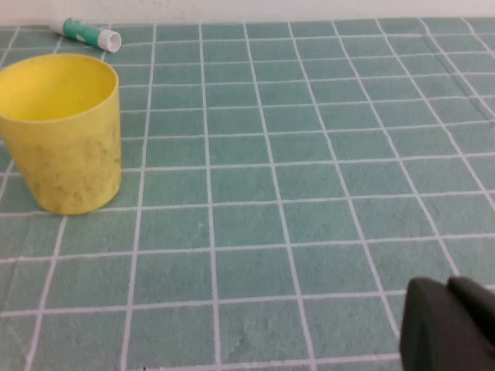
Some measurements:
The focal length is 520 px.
The width across the yellow cup works out to 6.9 centimeters.
End to end, the yellow cup spans about 10.5 centimeters.
Seen from the camera, the yellow cup lies at a depth of 29.5 centimeters.
